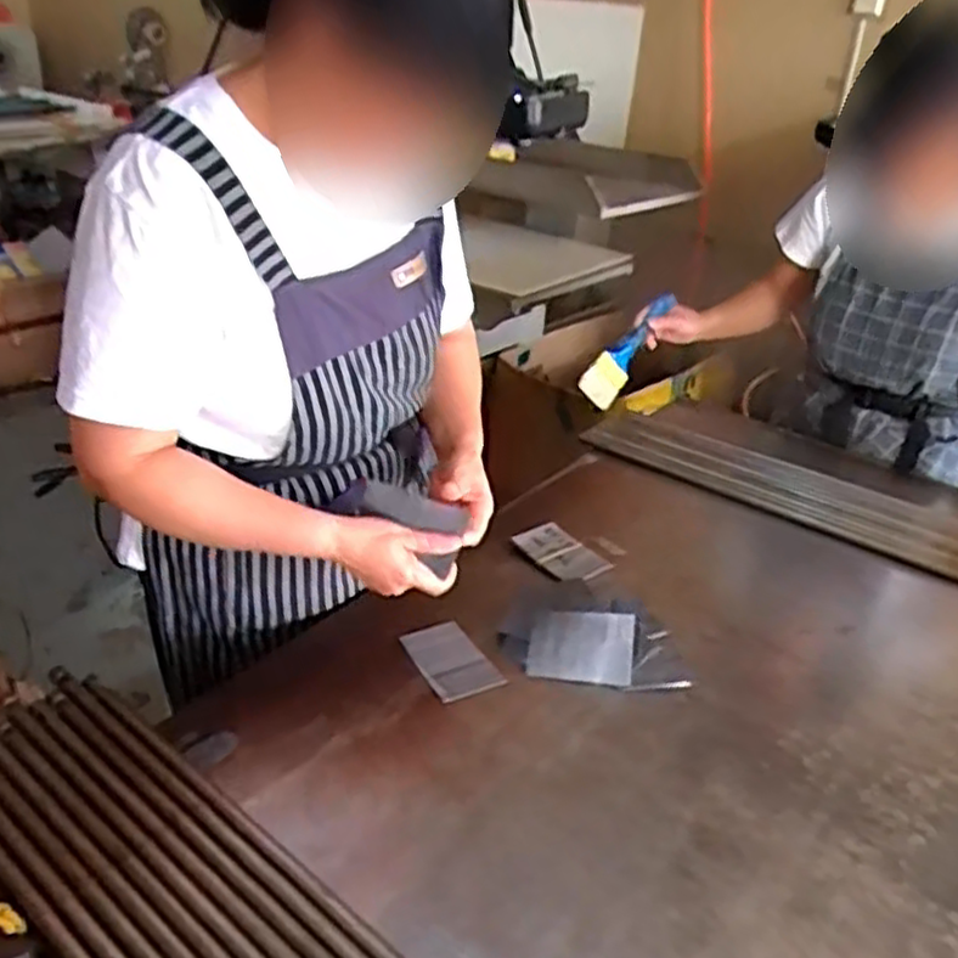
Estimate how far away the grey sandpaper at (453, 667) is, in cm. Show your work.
Opposite edges: (399, 638), (506, 683)
True span ≈ 12.3 cm
Apparent span = sqrt((506 - 399)^2 + (683 - 638)^2) = 116 px
Focal length ≈ 860 px
Depth = focal length * true span / apparent span = 860 * 12.3 / 116 = 91.2 cm
